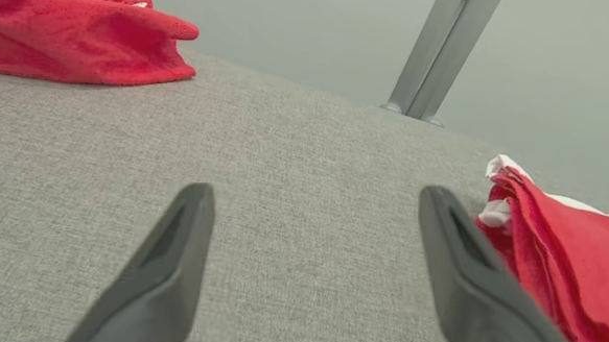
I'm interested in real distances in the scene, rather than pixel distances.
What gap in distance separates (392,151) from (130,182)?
185 mm

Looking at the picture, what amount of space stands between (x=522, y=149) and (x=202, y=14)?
0.509 m

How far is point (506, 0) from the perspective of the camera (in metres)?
0.649

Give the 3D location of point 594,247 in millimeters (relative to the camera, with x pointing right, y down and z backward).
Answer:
(140, 37, -243)

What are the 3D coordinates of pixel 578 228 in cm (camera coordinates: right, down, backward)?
(13.6, 2.9, -25.3)

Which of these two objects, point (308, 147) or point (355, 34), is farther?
point (355, 34)

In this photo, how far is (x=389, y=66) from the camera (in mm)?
704

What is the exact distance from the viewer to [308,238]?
0.255 metres

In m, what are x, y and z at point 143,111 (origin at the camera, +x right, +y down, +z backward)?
(-0.095, -0.036, -0.300)

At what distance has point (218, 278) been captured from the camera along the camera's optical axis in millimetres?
218

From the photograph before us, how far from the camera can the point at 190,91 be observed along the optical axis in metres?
0.338

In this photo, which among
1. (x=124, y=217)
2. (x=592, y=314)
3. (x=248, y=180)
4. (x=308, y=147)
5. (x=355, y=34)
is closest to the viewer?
(x=592, y=314)

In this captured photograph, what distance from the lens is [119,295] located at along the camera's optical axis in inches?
3.00

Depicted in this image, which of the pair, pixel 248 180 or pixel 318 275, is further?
pixel 248 180

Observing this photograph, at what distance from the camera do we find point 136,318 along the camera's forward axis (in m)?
0.073

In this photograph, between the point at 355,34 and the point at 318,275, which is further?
the point at 355,34

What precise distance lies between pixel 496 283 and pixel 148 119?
25.2 centimetres

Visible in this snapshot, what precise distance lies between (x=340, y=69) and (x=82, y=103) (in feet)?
1.543

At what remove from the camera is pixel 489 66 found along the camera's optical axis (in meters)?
0.700

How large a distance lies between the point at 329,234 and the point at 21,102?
0.181 metres

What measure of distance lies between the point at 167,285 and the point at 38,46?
0.248 metres

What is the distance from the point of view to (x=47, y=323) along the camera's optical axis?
18.0 cm

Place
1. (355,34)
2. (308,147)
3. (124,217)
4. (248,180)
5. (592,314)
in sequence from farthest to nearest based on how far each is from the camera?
(355,34) → (308,147) → (248,180) → (124,217) → (592,314)
